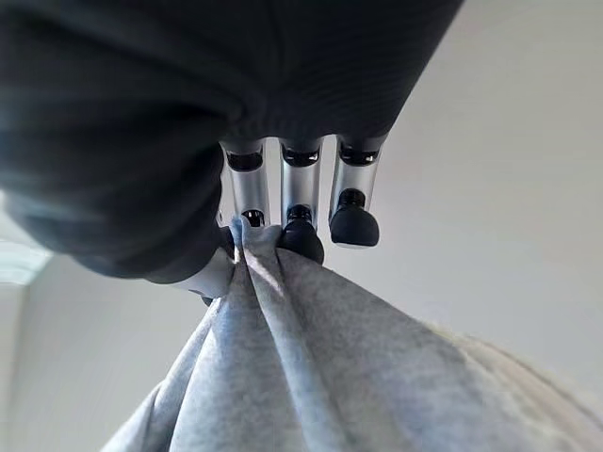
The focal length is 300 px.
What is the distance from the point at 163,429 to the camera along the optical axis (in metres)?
0.068

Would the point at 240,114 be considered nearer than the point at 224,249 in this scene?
Yes

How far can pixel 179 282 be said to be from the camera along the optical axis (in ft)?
0.287

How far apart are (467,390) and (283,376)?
4.3cm

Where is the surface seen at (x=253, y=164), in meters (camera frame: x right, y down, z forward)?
(-0.015, -0.034, 0.133)

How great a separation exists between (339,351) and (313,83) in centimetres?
7.0

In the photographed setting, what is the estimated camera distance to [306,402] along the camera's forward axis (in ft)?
0.237

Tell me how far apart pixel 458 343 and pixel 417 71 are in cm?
7.1

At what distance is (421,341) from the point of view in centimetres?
8.2

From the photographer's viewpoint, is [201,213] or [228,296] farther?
[228,296]

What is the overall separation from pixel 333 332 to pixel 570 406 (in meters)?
0.054

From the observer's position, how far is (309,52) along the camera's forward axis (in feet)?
0.184

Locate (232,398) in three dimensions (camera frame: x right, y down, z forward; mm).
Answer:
(-13, 38, 72)

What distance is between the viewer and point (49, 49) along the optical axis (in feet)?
0.125

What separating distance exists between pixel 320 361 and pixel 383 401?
0.019 meters

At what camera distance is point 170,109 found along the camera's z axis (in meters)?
0.052

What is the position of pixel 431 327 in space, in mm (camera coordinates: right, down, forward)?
(43, 26, 89)

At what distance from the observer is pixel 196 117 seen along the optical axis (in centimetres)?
5.7

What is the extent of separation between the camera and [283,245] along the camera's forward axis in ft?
0.414

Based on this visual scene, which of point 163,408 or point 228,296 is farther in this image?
point 228,296

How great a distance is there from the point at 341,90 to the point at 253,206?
0.276 ft
